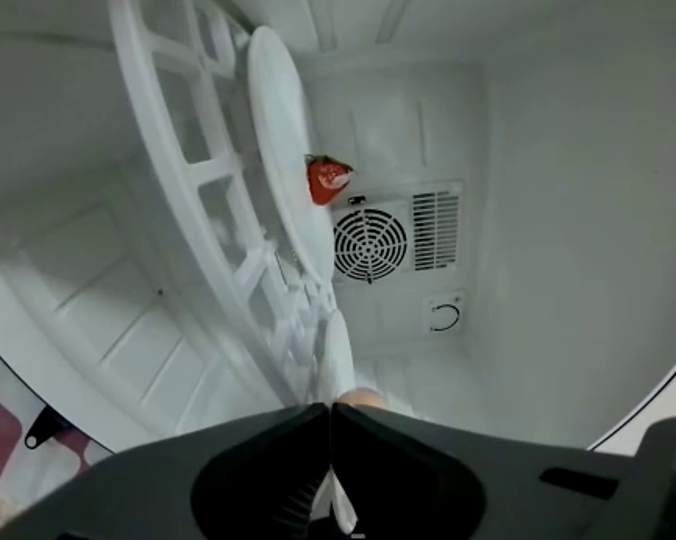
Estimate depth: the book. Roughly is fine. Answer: I don't see a book.
Give a pixel on the round fan grille, and its distance along the optical axis in mm. Answer: (370, 242), 234 millimeters
What's the camera's distance to the spot at (200, 328)? Roughly is fine. Answer: The distance from the camera to the spot at (200, 328) is 300 millimeters.
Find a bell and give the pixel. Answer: I can't find the bell in this picture.
